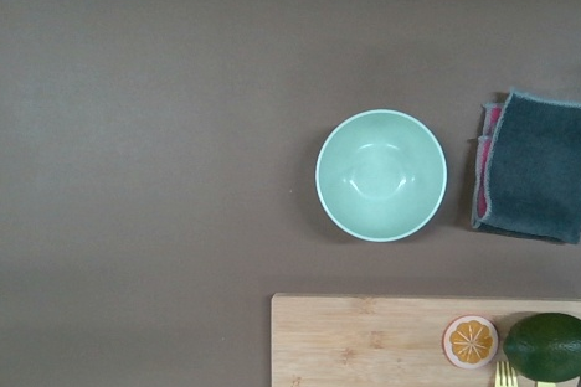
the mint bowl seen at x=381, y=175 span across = 11.9 centimetres
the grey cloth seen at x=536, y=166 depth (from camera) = 47.1 centimetres
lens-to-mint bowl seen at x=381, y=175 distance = 47.8 centimetres
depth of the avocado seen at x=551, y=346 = 44.4 centimetres
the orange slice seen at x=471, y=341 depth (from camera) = 49.8 centimetres
